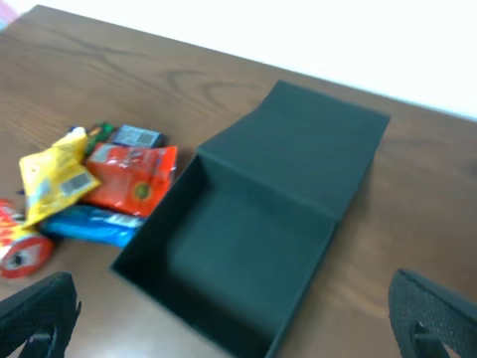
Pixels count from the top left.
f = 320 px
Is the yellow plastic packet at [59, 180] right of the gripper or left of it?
Left.
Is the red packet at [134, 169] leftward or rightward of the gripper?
Left.
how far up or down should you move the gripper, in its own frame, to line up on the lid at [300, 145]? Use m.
0.08 m down.
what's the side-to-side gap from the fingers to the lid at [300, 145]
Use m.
0.10 m to the right.
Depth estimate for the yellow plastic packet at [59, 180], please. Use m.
0.45 m.
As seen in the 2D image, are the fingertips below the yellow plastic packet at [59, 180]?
Yes.
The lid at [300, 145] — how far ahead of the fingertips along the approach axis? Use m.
0.37 m.
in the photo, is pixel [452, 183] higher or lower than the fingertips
Higher.
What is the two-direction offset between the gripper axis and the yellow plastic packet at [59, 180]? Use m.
0.24 m to the left; 0.12 m down.
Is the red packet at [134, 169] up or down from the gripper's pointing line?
Down.
